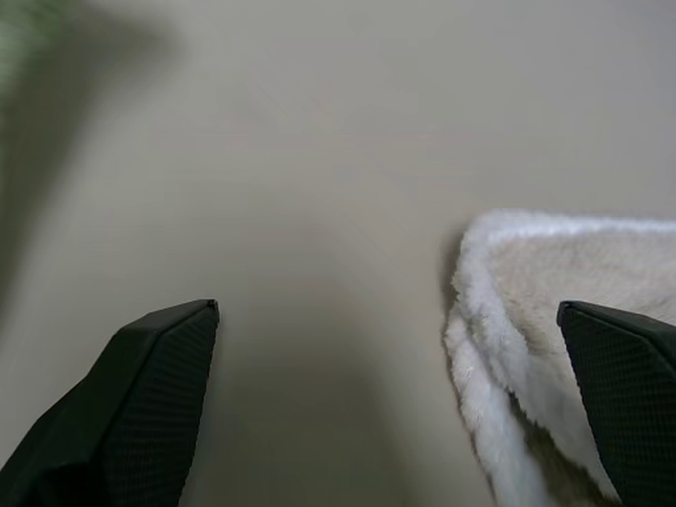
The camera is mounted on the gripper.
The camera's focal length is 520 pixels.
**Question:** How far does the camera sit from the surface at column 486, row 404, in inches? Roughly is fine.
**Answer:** The surface at column 486, row 404 sits about 5 in away.

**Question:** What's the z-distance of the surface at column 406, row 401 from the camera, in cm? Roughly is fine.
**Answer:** 12 cm or so.

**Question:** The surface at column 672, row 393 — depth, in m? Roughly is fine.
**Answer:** Approximately 0.07 m.

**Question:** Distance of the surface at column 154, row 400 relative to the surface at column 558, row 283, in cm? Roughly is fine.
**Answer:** roughly 12 cm

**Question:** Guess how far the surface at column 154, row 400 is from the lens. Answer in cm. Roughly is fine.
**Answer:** The depth is 7 cm.

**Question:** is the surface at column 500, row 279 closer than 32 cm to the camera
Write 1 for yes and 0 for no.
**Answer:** 1

